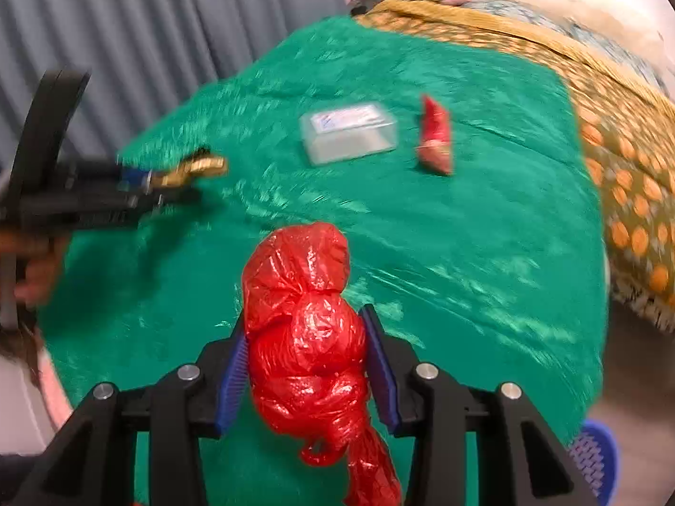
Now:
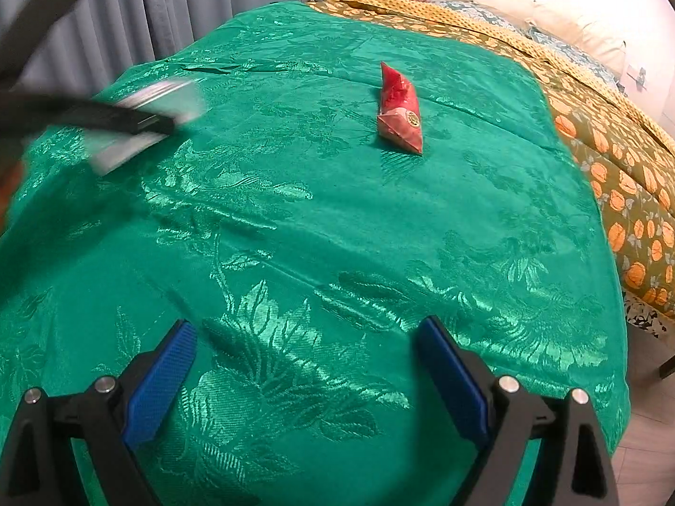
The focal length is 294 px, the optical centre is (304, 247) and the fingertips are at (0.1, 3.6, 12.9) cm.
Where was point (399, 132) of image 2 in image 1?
[433, 160]
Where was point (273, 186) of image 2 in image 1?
[341, 202]
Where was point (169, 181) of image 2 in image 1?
[263, 197]
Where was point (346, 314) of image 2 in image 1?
[388, 286]
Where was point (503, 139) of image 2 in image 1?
[523, 156]
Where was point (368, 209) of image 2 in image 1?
[407, 220]
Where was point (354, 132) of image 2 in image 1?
[400, 157]
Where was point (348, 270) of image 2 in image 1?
[391, 261]
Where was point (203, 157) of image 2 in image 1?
[288, 178]
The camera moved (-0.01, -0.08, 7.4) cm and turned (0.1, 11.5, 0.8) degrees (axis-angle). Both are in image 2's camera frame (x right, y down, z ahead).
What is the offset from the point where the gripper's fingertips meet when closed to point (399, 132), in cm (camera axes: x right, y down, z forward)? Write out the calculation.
Match in image 1: (433, 160)
Lens distortion: too large to triangulate
Estimated depth: about 18.6 cm
Right of the camera: about 6.7 cm
Down from the camera: about -8.0 cm
Offset = (right, down, depth) - fingertips = (6.7, -8.0, 18.6) - (0.1, 3.6, 12.9) = (6.6, -11.6, 5.7) cm
Between the fingers? no
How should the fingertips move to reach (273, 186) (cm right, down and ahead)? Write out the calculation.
Match in image 1: (341, 202)
Lens distortion: small
Corrected for the turn = (341, 202) rotated by (-0.1, -11.5, -0.8) degrees = (281, 203)
Disparity in y = 203 - 186 = 17 px
Pixels from centre = 203 - 247 = -44 px
Depth = (focal length * move down - pixels from centre * move ahead) / disparity = (294 * (-0.08) - (-44) * 7.4) / 17 = (-23.52 - (-325.6)) / 17 = 302.08 / 17 = 17.8 cm
Right of the camera = (x - centre x) * depth / focal length = (273 - 304) * 17.8 / 294 = -1.9 cm
Down from the camera = (y - centre y) * depth / focal length = (186 - 247) * 17.8 / 294 = -3.7 cm
Offset = (right, down, depth) - fingertips = (-1.9, -3.7, 17.8) - (0.1, 3.6, 12.9) = (-2.0, -7.3, 4.9) cm
Between the fingers? no
